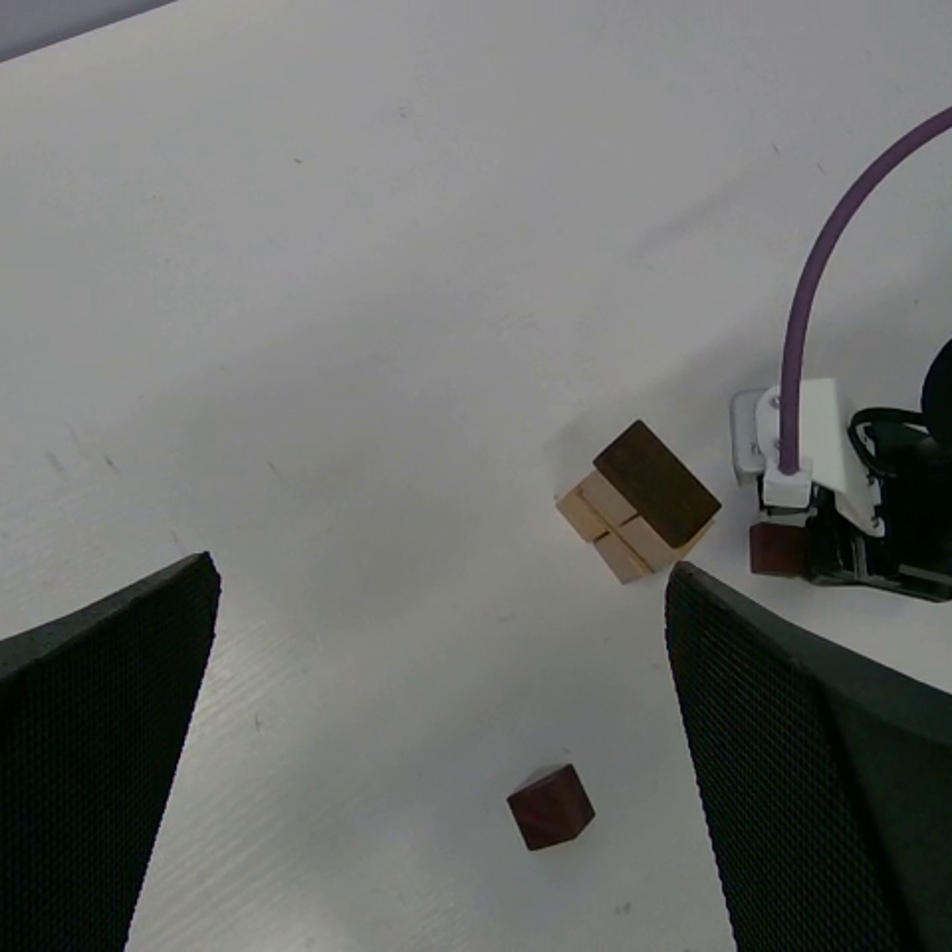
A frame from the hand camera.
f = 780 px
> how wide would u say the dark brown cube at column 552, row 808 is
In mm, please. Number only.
39
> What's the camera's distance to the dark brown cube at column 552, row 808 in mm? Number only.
401
